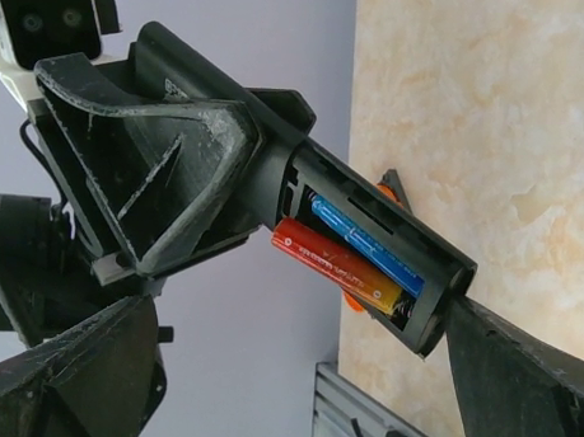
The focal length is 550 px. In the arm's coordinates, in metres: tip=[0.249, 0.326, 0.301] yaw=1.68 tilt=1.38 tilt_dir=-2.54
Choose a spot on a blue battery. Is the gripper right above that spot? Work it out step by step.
Blue battery: at (369, 248)
Where the gripper would land: (364, 306)
Gap right in the picture ~ 0.009 m
Gap up in the picture ~ 0.016 m
Picture right, in the arm's axes = (cos(yaw), sin(yaw)) = (cos(1.68), sin(1.68)) = (-0.109, 0.994)
Picture up, in the arm's axes = (-sin(yaw), cos(yaw)) = (-0.994, -0.109)
Move = gap right * picture right + gap up * picture up = 0.009 * (-0.109, 0.994) + 0.016 * (-0.994, -0.109) = (-0.017, 0.007) m
Goal = tip + move = (0.249, 0.326) + (-0.017, 0.007) = (0.232, 0.333) m
Length of the move = sqrt((-0.017)**2 + 0.007**2) = 0.018 m
Lined up (within 0.02 m)? 0.018 < 0.02, so yes
